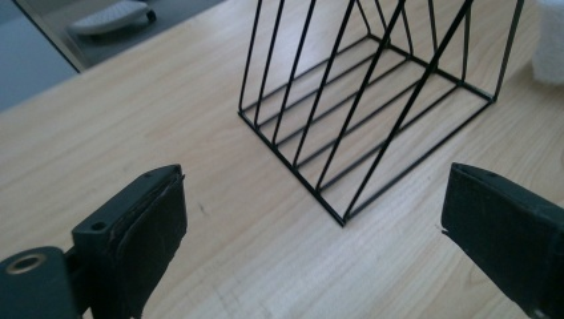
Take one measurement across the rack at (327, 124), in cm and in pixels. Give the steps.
Physical size ≈ 23.4 cm
Edge pixels: (238, 112), (483, 112)
Apparent size = 483 - 238 = 245 px
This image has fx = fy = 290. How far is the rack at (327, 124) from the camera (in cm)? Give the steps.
Distance from the camera = focal length · physical size / apparent size = 290 · 23.4 / 245 = 27.7 cm
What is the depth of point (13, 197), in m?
0.289
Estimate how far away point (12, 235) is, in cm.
26.4
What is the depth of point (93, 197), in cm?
27.4
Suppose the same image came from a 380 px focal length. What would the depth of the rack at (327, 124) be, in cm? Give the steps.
Distance from the camera = focal length · physical size / apparent size = 380 · 23.4 / 245 = 36.3 cm
